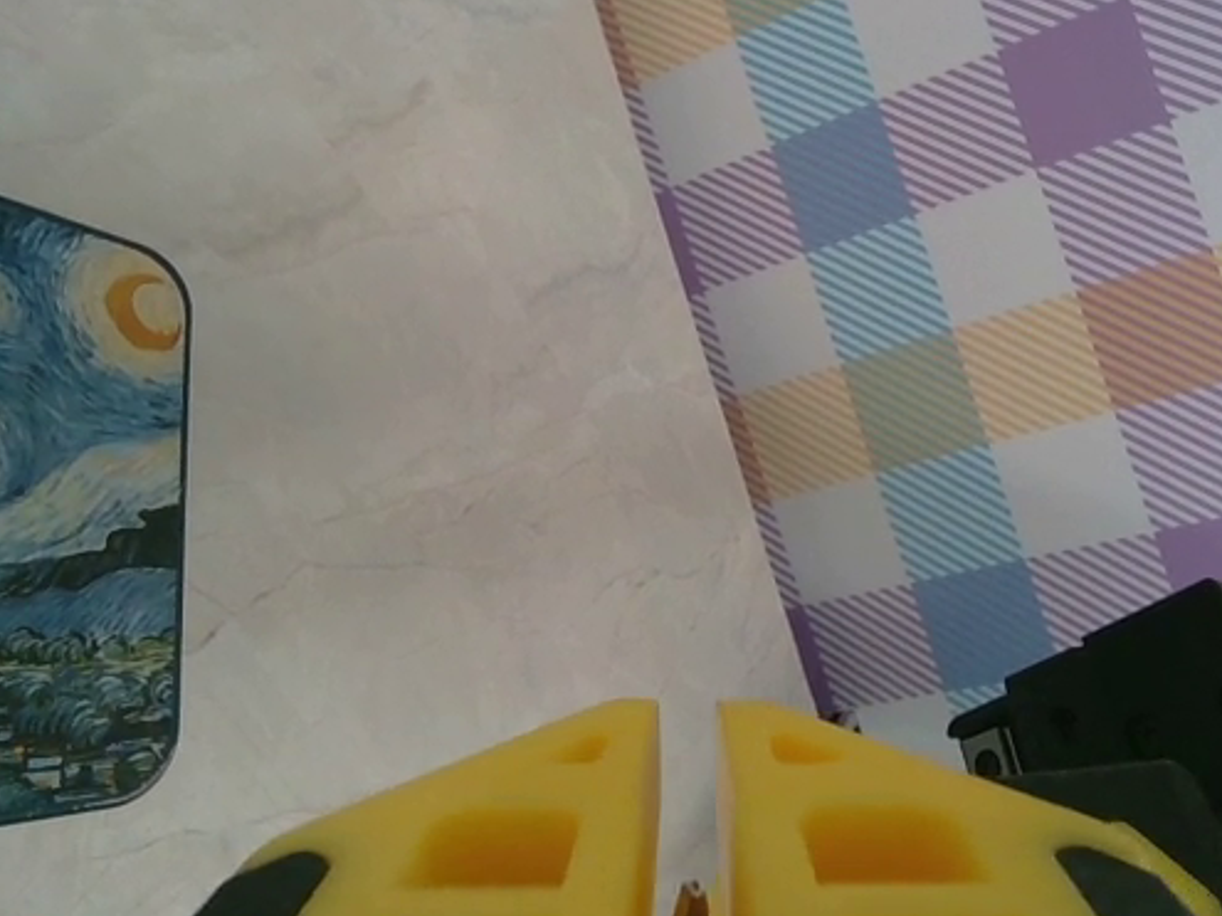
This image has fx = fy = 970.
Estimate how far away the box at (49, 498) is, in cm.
20.5
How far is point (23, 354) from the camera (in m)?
0.205
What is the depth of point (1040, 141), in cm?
67.0
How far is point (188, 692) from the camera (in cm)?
29.5
